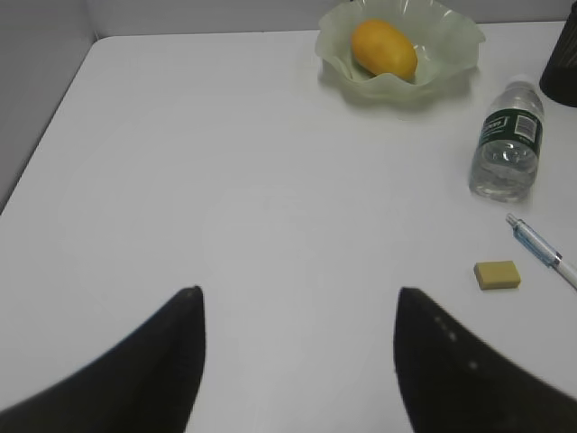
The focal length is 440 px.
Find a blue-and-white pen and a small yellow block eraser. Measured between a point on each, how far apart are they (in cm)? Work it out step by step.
Blue-and-white pen: pixel (541, 253), depth ≈ 40.3 cm
Small yellow block eraser: pixel (496, 275), depth ≈ 38.2 cm
Gap in the image plane ≈ 5.3 cm
Depth gap = 40.3 − 38.2 = 2.1 cm
Straight-line distance = √(gap in the image plane² + depth gap²) = √(5.3² + 2.1²) = 5.7 cm
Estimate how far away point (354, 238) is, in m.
0.424
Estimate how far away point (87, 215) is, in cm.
45.5
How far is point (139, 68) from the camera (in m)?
0.632
